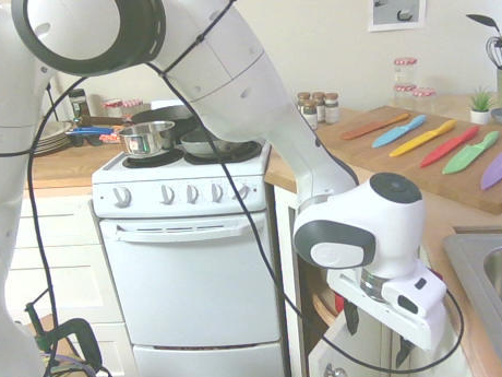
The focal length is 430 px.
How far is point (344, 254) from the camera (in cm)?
55.7
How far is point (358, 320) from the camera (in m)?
0.745
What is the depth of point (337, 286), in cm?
71.9
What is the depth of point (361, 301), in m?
0.687
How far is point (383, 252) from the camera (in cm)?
57.0
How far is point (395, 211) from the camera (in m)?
0.537
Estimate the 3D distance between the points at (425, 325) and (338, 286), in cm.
16.2
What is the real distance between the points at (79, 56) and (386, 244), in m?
0.416
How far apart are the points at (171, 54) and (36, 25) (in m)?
0.125
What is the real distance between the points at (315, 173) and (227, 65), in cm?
25.5
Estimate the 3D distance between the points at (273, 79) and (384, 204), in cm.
21.0
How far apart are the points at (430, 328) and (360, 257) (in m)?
0.150
